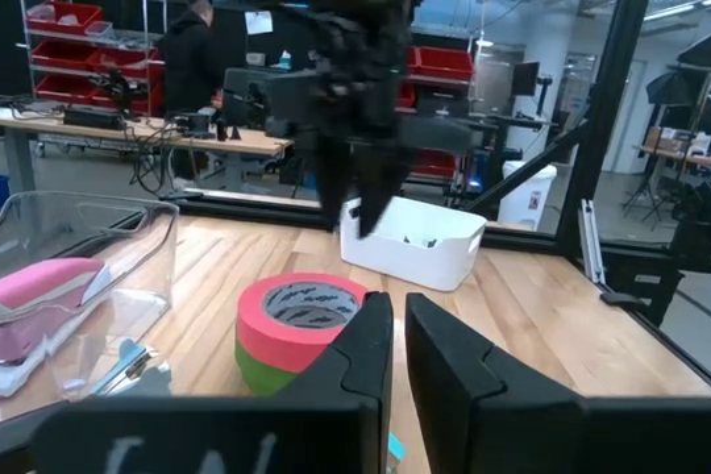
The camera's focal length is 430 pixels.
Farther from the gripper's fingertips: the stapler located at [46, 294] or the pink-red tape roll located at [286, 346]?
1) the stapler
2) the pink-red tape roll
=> 1)
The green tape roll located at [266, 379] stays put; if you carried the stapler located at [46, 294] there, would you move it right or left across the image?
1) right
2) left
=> 1)
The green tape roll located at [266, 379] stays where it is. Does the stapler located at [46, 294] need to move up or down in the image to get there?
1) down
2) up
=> 1)
